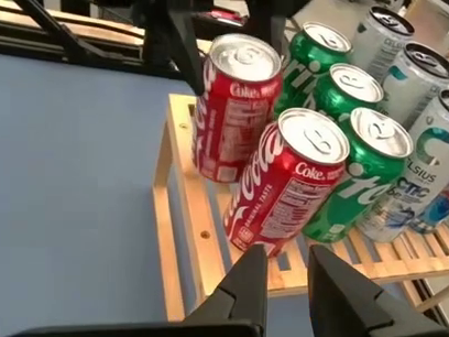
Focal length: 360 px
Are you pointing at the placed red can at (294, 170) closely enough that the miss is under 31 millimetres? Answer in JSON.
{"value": true}
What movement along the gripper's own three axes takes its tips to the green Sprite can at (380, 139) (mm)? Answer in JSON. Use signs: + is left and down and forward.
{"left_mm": -81, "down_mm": -4, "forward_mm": 177}
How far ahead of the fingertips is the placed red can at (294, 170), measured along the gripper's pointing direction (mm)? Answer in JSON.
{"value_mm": 130}
